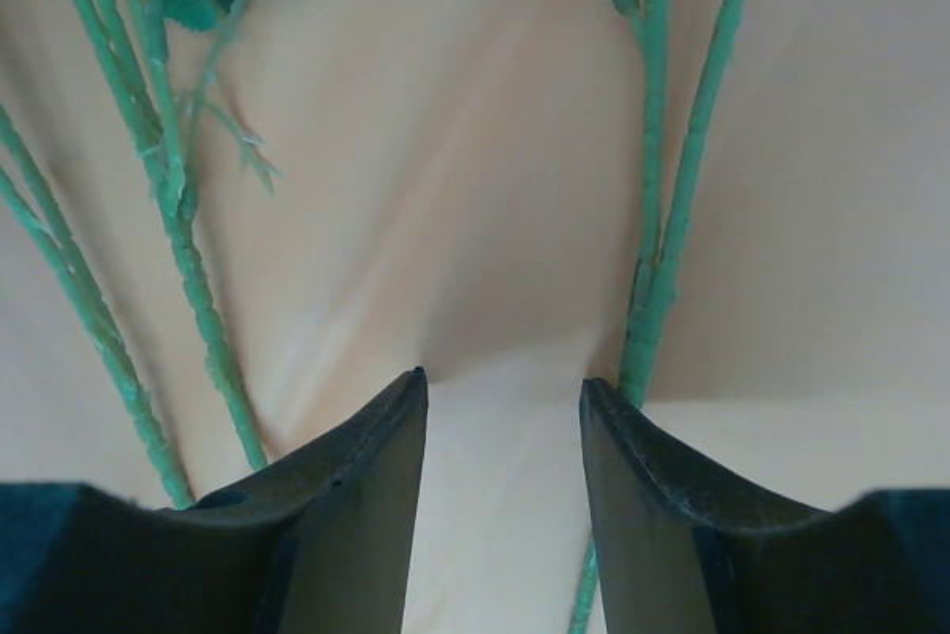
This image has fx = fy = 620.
<question>Relative to the gripper, how far over to the left or right is the green stem at (86,300)?
(A) 11.8 cm left (B) 11.8 cm right</question>
<answer>(A)</answer>
<question>how far forward along the gripper's axis is the green stem at (86,300) relative to the finger tips
(A) 5.4 cm (B) 1.2 cm (C) 1.9 cm (D) 3.2 cm</question>
<answer>(D)</answer>
